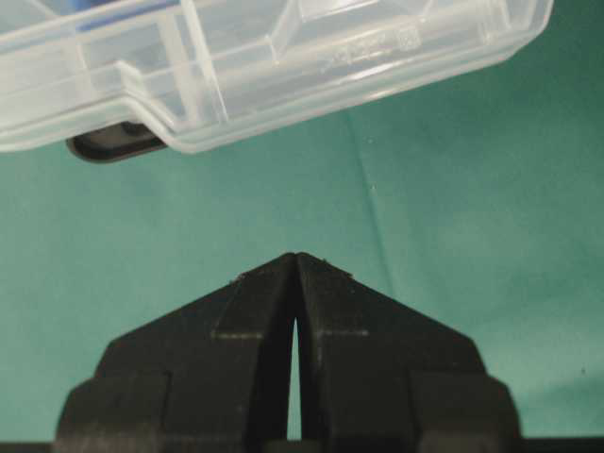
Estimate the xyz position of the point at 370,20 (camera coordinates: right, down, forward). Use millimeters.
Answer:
(15, -46, 130)

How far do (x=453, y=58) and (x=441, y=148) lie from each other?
174 mm

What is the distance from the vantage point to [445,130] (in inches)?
11.93

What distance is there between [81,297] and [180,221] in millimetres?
60

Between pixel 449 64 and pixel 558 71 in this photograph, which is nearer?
pixel 449 64

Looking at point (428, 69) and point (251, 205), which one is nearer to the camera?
point (428, 69)

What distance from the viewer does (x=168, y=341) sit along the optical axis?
87 millimetres

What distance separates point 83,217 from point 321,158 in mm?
117

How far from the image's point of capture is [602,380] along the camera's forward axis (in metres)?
0.324

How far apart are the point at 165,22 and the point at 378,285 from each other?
20.4 cm

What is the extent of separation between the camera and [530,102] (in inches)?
12.00

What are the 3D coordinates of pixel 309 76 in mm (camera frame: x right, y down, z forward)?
(2, -34, 132)

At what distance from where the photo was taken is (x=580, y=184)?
1.024 feet

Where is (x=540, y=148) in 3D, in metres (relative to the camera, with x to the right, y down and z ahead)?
(0.122, -0.043, 0.308)

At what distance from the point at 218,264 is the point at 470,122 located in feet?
0.469

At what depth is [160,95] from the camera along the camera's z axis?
13.4 centimetres

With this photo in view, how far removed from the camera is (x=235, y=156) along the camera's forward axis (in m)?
0.295

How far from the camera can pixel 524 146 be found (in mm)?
307

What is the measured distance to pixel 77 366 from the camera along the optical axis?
0.987ft

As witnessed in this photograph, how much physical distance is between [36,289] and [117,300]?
0.126 feet

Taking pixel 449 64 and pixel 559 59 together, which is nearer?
pixel 449 64
